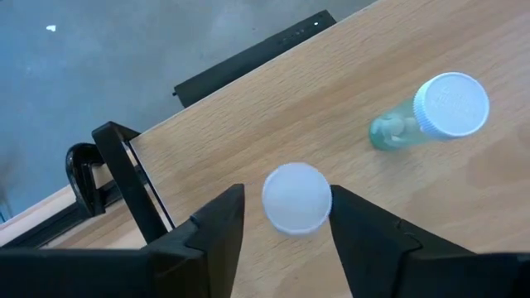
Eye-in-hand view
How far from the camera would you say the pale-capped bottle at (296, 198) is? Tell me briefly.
Somewhere near 10.0 cm.

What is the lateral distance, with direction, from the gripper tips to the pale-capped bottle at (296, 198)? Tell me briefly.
Just about 0.1 cm right.

